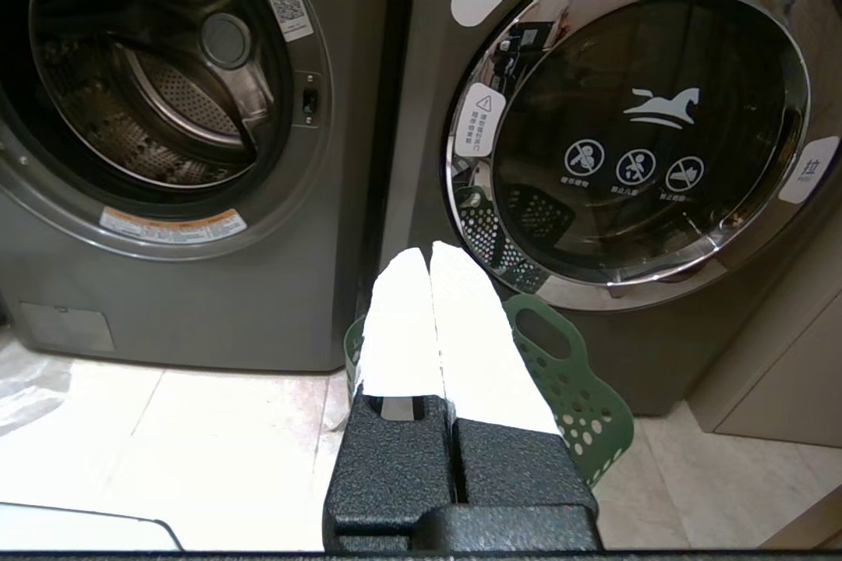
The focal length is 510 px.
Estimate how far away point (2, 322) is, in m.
1.076
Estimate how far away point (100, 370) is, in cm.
102.7
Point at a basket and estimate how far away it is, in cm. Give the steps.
Pixel: (571, 389)
Edge pixels: (531, 296), (614, 461)
Size in the image = sqrt((614 - 531)^2 + (461 - 296)^2) = 185 px
Actual size ≈ 26.1 cm
Depth = focal length * actual size / size in the image = 510 * 26.1 / 185 = 72.0 cm
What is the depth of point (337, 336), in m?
1.013
